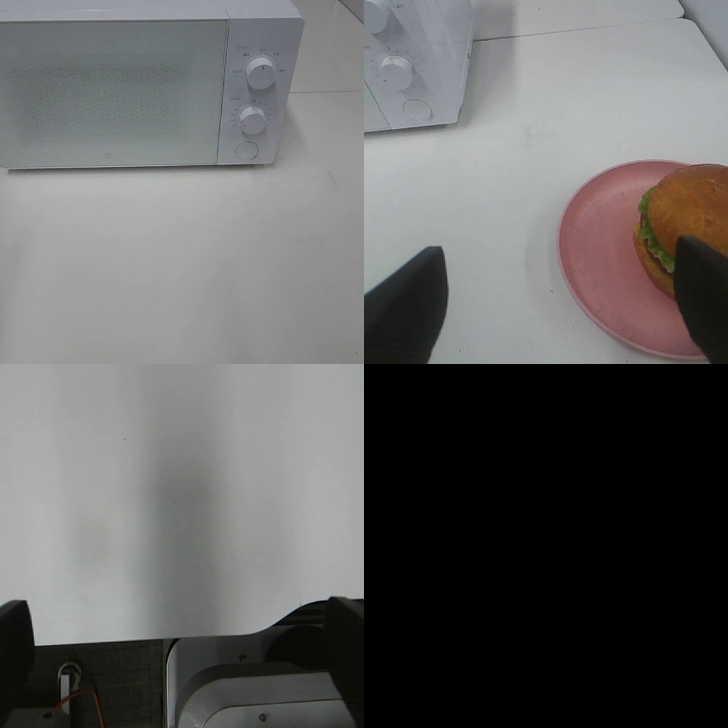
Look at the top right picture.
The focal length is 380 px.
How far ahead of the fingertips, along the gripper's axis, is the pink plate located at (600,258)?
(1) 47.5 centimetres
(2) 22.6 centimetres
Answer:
2
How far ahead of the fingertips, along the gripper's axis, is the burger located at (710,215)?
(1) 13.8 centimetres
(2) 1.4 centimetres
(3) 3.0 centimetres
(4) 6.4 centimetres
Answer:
1
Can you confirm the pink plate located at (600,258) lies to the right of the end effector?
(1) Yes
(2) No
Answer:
1
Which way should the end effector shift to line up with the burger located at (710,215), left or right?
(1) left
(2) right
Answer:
2
